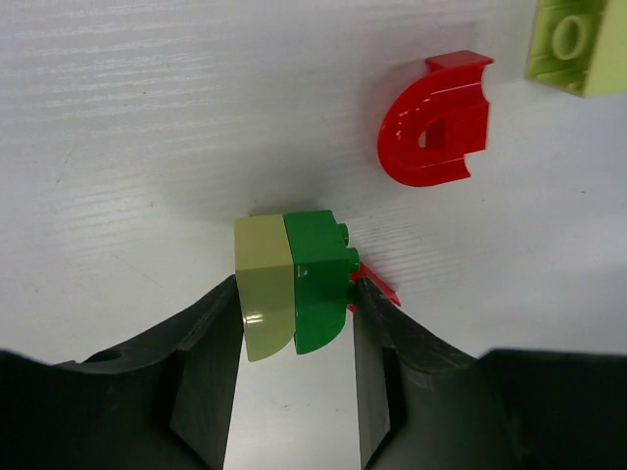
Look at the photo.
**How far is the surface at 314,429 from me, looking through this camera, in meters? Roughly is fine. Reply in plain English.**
Relative to the camera, the surface at 314,429 sits at a depth of 0.26 m.

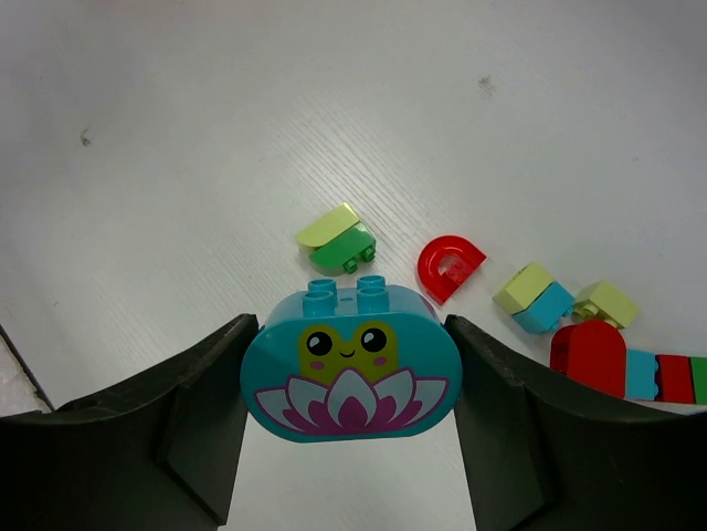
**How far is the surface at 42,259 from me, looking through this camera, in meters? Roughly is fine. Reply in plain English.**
Relative to the camera, the surface at 42,259 sits at a depth of 0.35 m.

